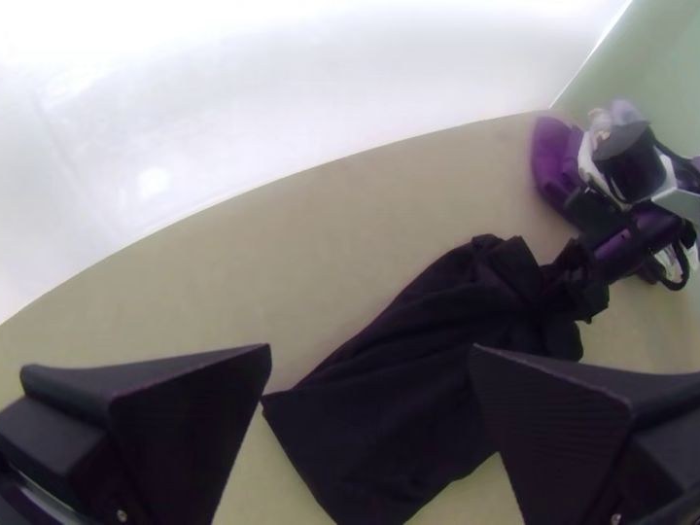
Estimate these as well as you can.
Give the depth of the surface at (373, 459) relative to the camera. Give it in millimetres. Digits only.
268
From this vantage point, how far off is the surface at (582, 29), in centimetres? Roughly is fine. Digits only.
55
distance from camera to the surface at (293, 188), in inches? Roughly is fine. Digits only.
15
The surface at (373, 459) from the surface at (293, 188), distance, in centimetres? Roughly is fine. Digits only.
30
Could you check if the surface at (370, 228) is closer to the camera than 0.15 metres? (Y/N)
N.
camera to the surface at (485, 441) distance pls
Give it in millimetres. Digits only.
287
